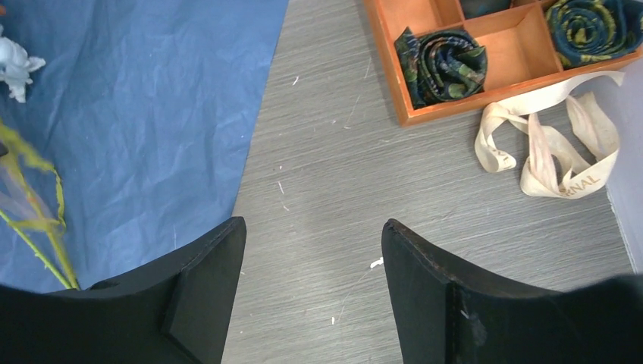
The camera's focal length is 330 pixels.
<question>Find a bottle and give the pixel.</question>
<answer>Not found</answer>
<question>Can you see whether the spot at x=286, y=37 or the spot at x=412, y=303 is farther from the camera?</question>
<answer>The spot at x=286, y=37</answer>
<question>Taking depth into account, what's the distance between the orange tray near x=485, y=98 and the spot at x=357, y=283? (in cm) Roughly is fine.</question>
<answer>26 cm</answer>
